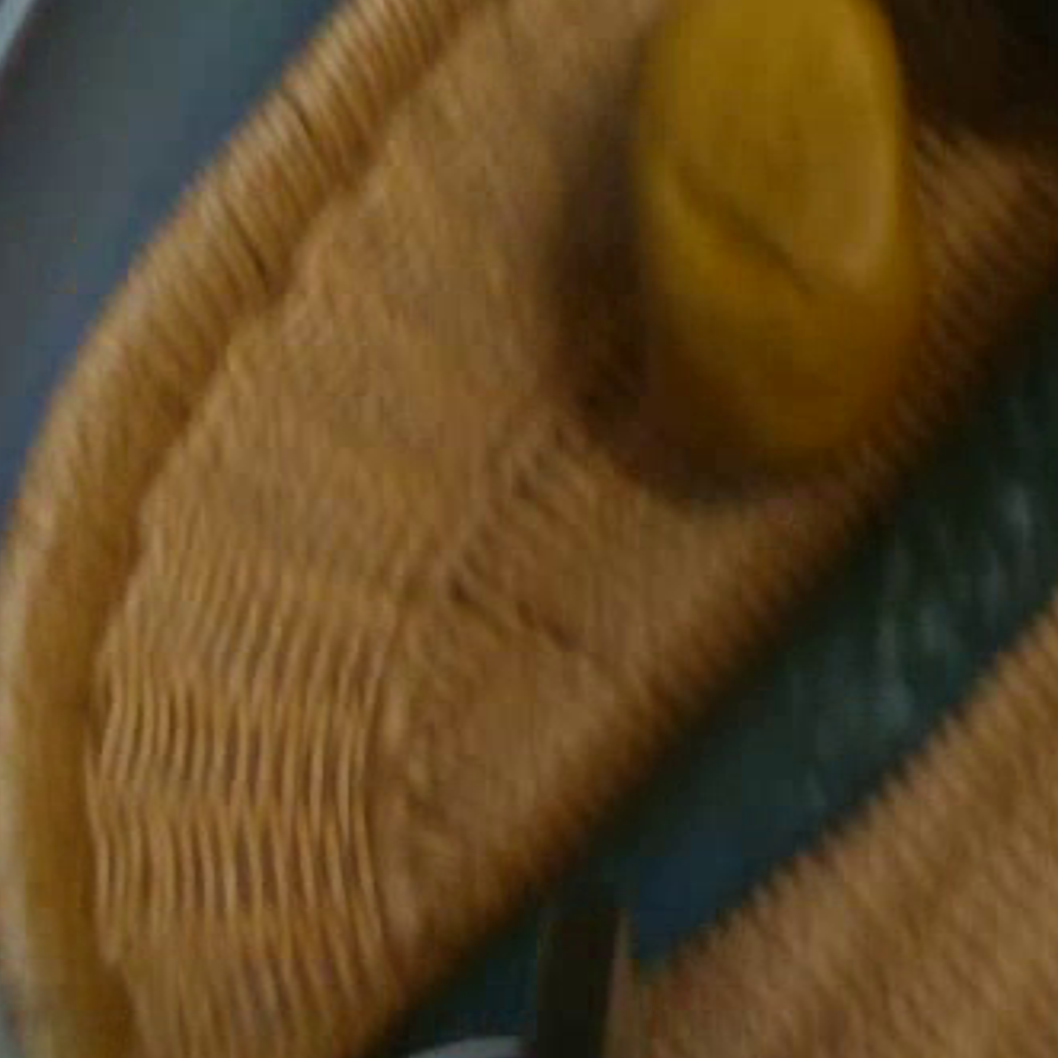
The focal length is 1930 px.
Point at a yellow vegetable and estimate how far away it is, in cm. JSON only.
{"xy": [771, 190], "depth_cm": 32.2}
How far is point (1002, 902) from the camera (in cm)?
34.3
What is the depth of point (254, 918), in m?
0.333
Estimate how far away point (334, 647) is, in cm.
34.6
